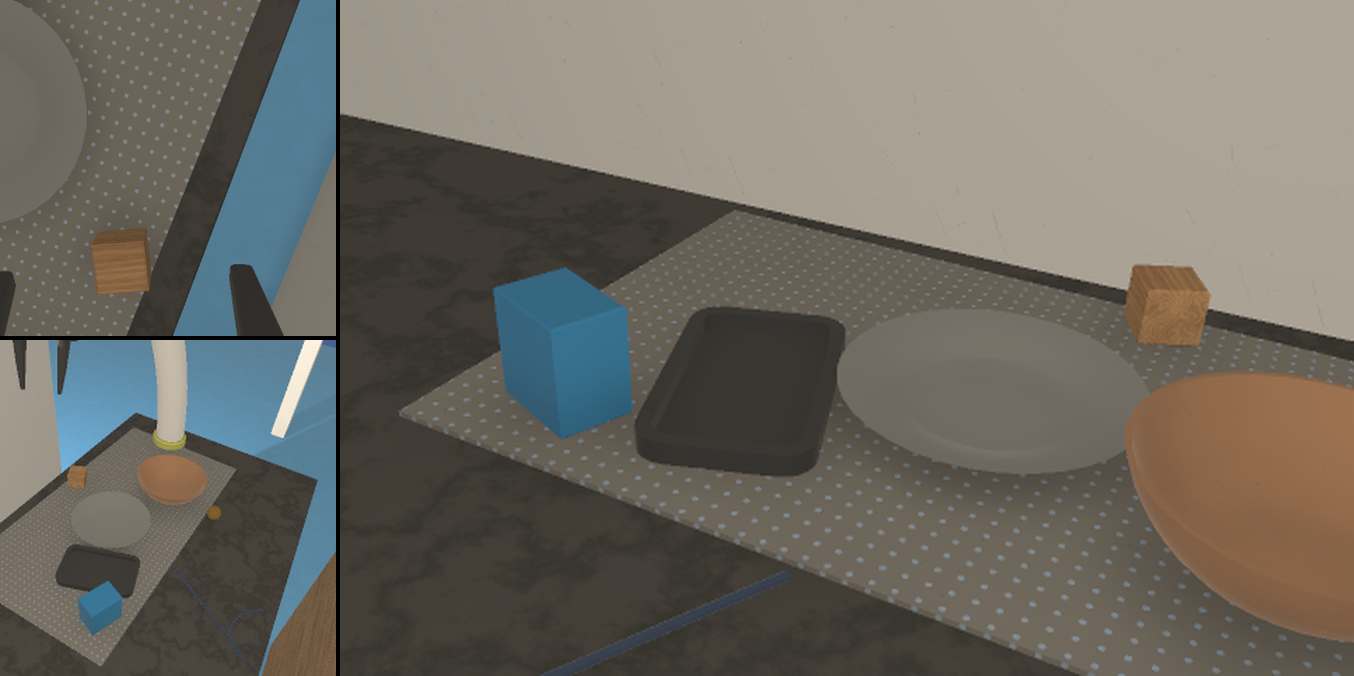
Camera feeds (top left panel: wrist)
Q1. So how far away from us is the cube at (x=121, y=261) in this picture? Give it in cm. Round it. Digits only.
A1. 37

Q2. Pixel (x=317, y=322) is how far from the cube at (x=121, y=261)? Give it in cm. Round it. Digits only.
A2. 73

Q3. Distance from pixel (x=61, y=334) to pixel (x=53, y=98)? Give it in cm. Round it. Digits only.
A3. 18

Q4. What's the z-distance of pixel (x=53, y=98) from the camera? Give it in cm. Round it. Digits only.
A4. 38

